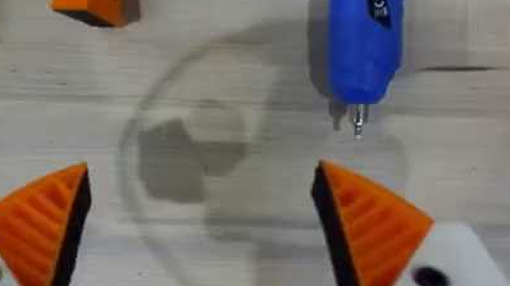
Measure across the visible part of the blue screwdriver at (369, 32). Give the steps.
Real span: about 4.4 cm
Edges: (328, 32), (401, 32)
Apparent span = 401 - 328 = 73 px
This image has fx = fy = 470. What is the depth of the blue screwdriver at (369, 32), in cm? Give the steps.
Distance from the camera = focal length * real span / apparent span = 470 * 4.4 / 73 = 28.3 cm
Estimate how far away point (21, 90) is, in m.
0.347
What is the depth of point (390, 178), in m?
0.344
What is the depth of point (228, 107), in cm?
34.1
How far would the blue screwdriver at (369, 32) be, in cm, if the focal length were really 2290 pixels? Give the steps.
Distance from the camera = focal length * real span / apparent span = 2290 * 4.4 / 73 = 138.0 cm
